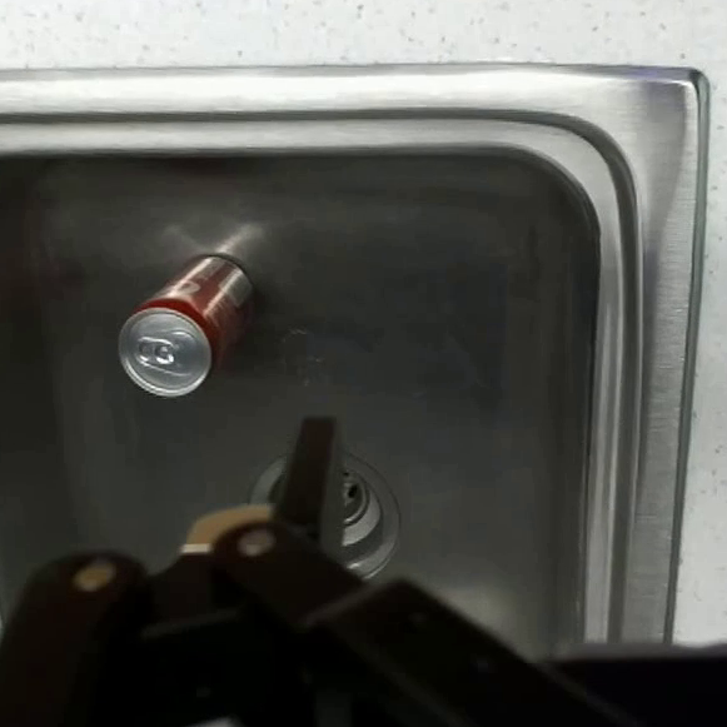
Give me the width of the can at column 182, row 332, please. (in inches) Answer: 2.1 in.
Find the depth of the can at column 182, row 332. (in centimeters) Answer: 51.8 cm.
